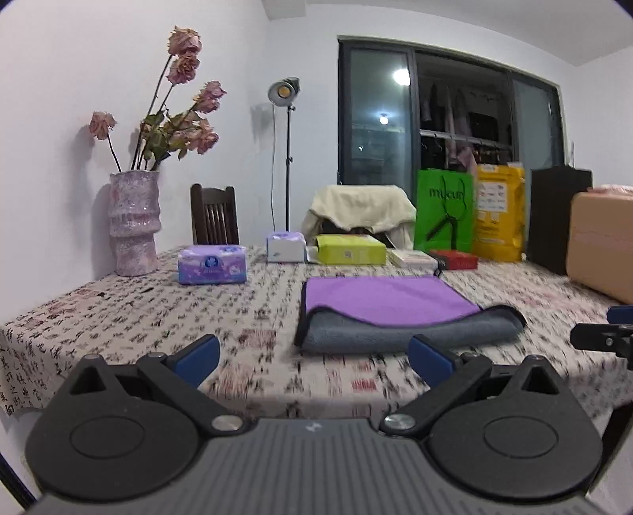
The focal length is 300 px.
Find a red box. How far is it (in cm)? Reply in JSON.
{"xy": [455, 260], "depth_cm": 69.9}
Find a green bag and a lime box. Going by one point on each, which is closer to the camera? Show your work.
Green bag: pixel (443, 210), depth ≈ 83.7 cm
Lime box: pixel (350, 250), depth ≈ 74.4 cm
Compare the depths: 74.4 < 83.7
Closer: lime box
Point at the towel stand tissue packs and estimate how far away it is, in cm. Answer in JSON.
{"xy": [211, 264], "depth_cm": 54.5}
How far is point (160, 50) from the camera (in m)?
0.669
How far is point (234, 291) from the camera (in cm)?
52.6
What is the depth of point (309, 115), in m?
2.111
